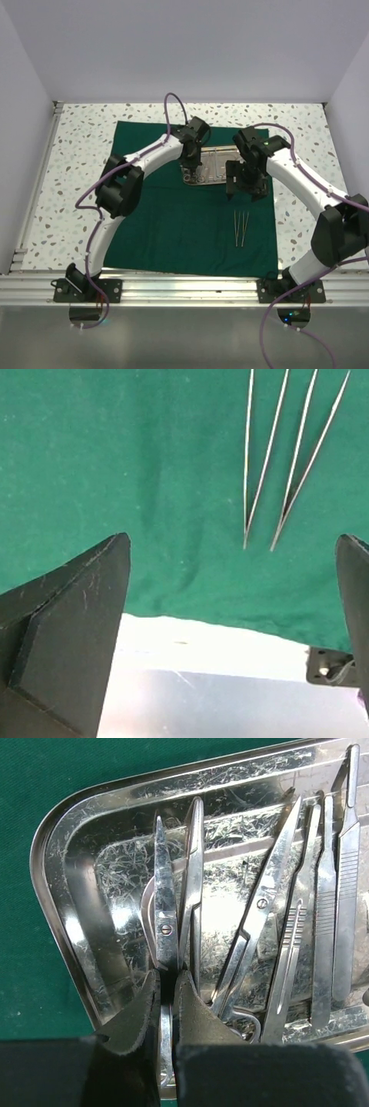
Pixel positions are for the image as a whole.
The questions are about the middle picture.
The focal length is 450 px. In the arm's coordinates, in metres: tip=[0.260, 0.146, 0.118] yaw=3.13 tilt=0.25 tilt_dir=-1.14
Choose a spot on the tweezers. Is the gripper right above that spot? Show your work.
Tweezers: at (246, 526)
Spot straight below the gripper: (255, 398)
Error right in the image ≈ -0.004 m
Error up in the image ≈ -0.093 m
Image right, in the arm's axes = (cos(yaw), sin(yaw)) = (cos(3.13), sin(3.13)) = (-1.000, 0.012)
Image up, in the arm's axes = (-sin(yaw), cos(yaw)) = (-0.012, -1.000)
Move = error right · image right + error up · image up = -0.004 · (-1.000, 0.012) + (-0.093) · (-0.012, -1.000) = (0.005, 0.093) m
Target = tip + move = (0.260, 0.146) + (0.005, 0.093) = (0.265, 0.239) m
Distance to move = √(0.005² + 0.093²) = 0.093 m
Lined up (within 0.02 m)? 0.093 ≥ 0.02, so no
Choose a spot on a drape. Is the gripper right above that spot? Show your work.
Drape: at (32, 377)
Spot straight below the gripper: (255, 398)
Error right in the image ≈ -0.119 m
Error up in the image ≈ 0.006 m
Image right, in the arm's axes = (cos(yaw), sin(yaw)) = (cos(3.13), sin(3.13)) = (-1.000, 0.012)
Image up, in the arm's axes = (-sin(yaw), cos(yaw)) = (-0.012, -1.000)
Move = error right · image right + error up · image up = -0.119 · (-1.000, 0.012) + 0.006 · (-0.012, -1.000) = (0.119, -0.007) m
Target = tip + move = (0.260, 0.146) + (0.119, -0.007) = (0.379, 0.139) m
Distance to move = √(0.119² + (-0.007)²) = 0.119 m
Lined up (within 0.02 m)? 0.119 ≥ 0.02, so no
